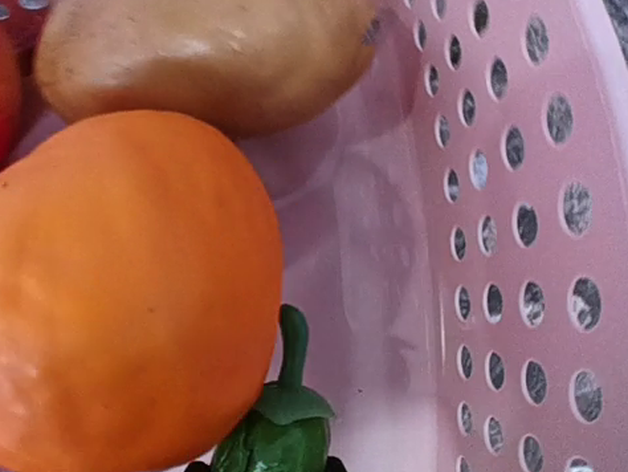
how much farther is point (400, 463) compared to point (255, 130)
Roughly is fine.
24 millimeters
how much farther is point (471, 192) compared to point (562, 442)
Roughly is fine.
34 millimeters
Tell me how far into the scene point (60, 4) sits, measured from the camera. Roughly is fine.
88 millimeters
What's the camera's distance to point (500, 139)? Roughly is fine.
86 millimeters
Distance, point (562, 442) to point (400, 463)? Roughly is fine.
66 millimeters
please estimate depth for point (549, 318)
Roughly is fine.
73 millimeters
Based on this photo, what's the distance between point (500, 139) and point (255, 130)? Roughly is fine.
52 millimeters
